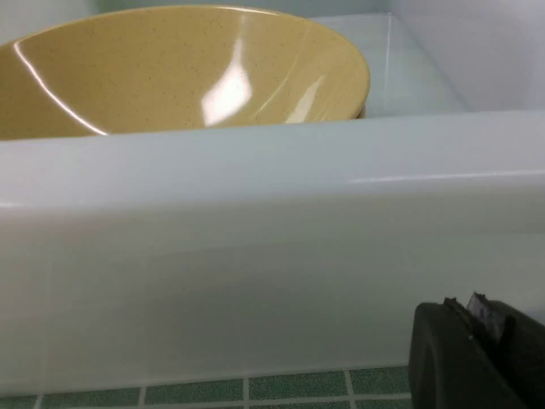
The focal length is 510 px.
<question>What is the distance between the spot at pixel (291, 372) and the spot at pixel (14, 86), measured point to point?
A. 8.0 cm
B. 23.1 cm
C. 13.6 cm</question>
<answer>B. 23.1 cm</answer>
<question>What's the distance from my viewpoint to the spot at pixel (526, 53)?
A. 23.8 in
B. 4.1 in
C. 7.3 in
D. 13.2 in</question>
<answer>D. 13.2 in</answer>
